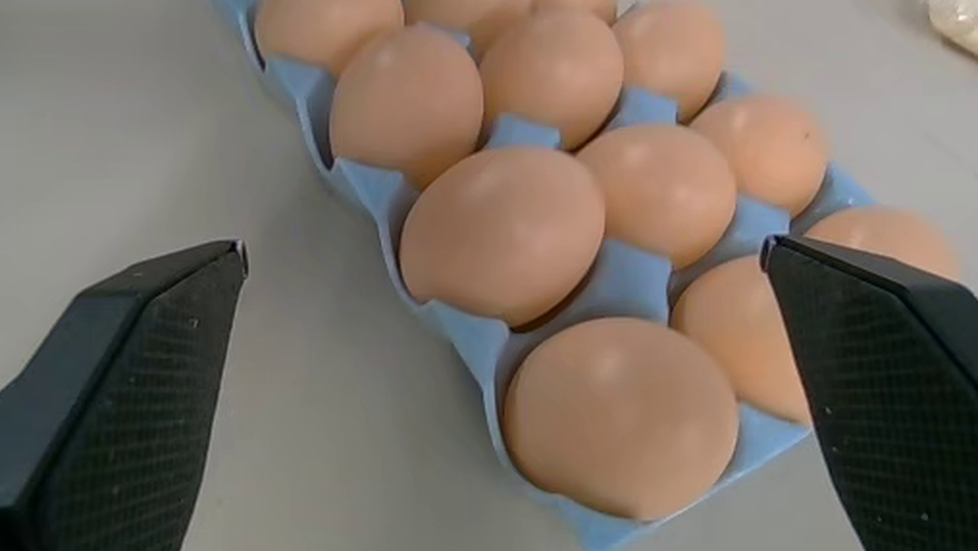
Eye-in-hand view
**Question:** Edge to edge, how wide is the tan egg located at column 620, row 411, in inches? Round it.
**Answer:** 2in

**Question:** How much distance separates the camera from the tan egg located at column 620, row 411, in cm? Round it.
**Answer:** 15cm

